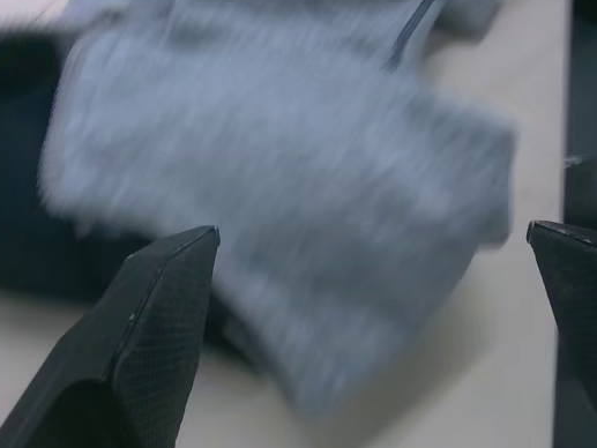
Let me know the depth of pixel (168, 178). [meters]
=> Roughly 0.141 m
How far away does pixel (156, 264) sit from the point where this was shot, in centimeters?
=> Roughly 7.6 cm
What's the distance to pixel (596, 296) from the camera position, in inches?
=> Roughly 3.0 in
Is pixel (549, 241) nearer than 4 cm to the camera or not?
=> No
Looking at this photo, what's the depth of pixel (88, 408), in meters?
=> Roughly 0.059 m
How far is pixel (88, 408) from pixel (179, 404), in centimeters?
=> Roughly 2.1 cm
